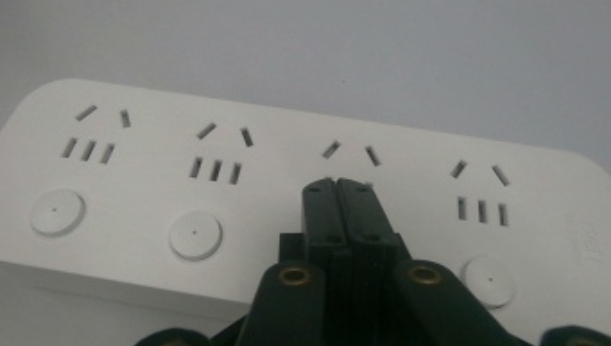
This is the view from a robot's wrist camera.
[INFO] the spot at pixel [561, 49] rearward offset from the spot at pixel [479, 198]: 86 millimetres
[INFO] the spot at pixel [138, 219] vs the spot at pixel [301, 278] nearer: the spot at pixel [301, 278]
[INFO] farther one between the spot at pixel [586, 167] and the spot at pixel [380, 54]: the spot at pixel [380, 54]
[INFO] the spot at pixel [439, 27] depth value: 213 millimetres
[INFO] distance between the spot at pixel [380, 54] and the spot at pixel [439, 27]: 40 millimetres
